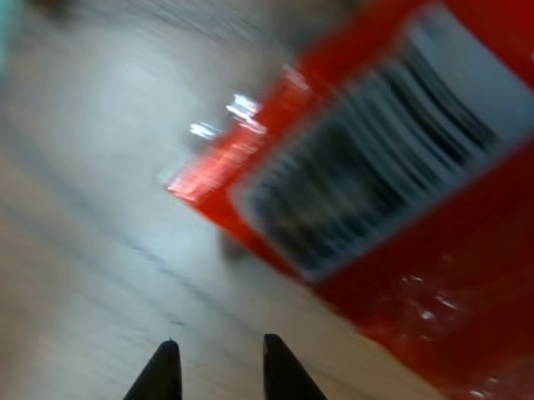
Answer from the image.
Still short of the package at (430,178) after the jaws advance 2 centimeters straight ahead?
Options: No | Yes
No
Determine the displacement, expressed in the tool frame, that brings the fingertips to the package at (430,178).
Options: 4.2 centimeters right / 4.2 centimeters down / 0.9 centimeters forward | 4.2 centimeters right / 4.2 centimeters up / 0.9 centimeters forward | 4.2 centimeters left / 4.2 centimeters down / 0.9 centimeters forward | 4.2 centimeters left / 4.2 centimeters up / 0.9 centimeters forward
4.2 centimeters right / 4.2 centimeters up / 0.9 centimeters forward
